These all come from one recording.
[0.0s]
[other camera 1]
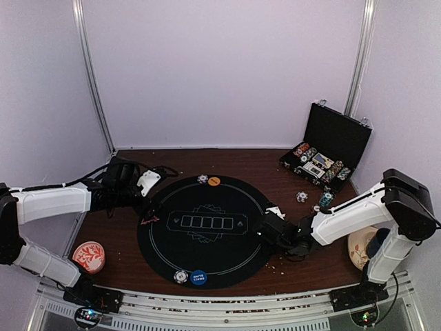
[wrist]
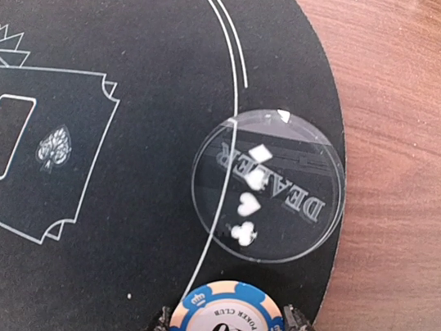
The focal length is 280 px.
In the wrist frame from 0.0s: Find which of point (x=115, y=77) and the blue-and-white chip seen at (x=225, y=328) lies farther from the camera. Point (x=115, y=77).
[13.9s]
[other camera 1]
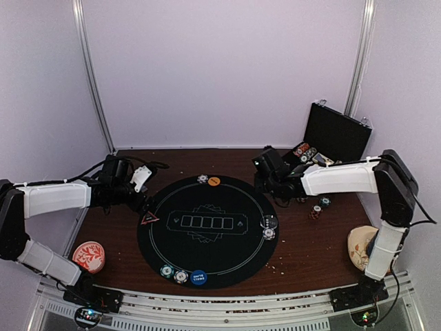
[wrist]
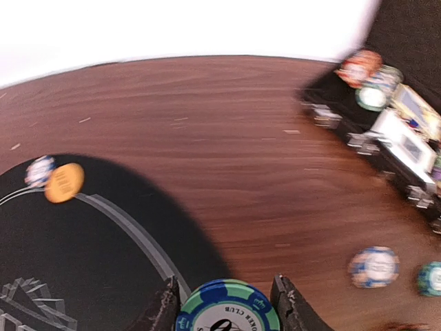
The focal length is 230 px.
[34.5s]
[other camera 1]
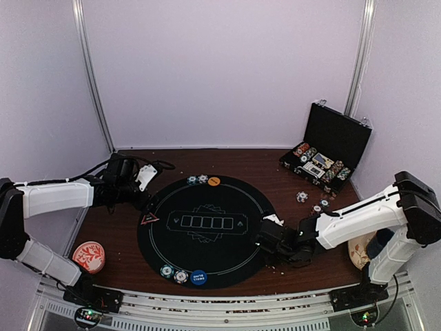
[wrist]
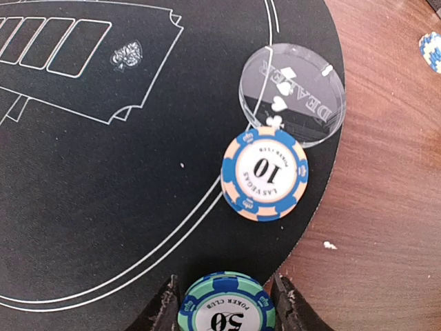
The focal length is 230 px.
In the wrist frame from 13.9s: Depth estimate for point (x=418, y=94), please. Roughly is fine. About 0.28 m.
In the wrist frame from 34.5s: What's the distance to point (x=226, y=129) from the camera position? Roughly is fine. About 0.12 m.
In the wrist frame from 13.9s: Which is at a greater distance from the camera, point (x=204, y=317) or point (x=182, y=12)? Point (x=182, y=12).
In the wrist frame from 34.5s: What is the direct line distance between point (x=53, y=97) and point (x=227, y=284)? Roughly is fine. About 0.14 m.
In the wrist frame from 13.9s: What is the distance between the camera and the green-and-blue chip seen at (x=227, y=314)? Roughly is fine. About 0.07 m.
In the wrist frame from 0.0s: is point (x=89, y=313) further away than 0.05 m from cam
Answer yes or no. Yes.
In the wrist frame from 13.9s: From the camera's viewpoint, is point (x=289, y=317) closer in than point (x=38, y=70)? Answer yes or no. Yes.
